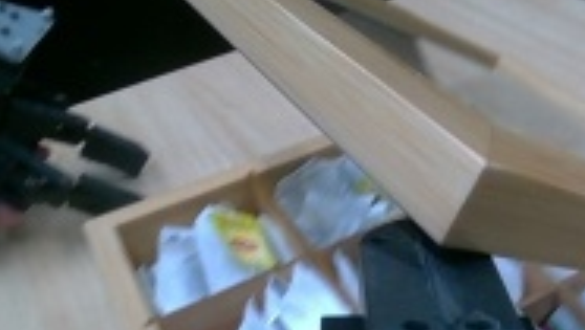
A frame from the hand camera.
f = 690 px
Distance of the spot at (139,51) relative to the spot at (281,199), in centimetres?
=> 85.3
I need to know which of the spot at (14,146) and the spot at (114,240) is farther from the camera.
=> spot at (14,146)
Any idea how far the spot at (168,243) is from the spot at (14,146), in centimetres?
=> 14.7
